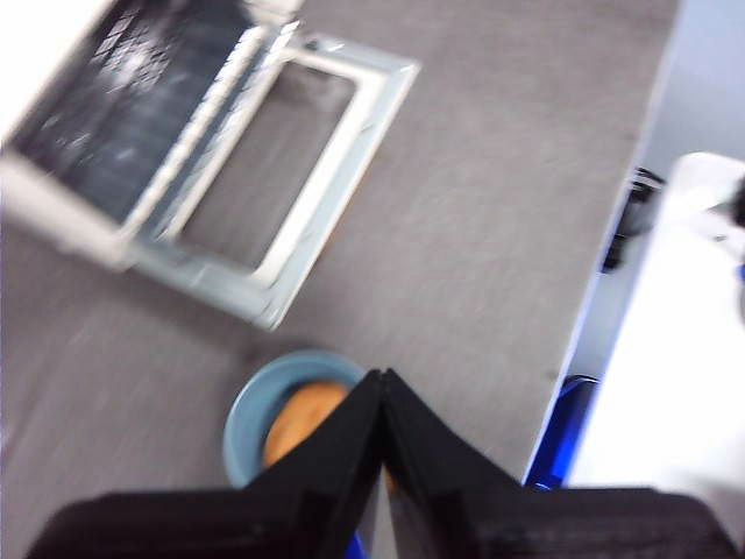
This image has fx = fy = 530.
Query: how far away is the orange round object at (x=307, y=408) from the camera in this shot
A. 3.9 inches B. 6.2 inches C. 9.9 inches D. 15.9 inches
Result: D. 15.9 inches
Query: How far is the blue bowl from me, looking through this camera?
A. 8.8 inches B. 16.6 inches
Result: B. 16.6 inches
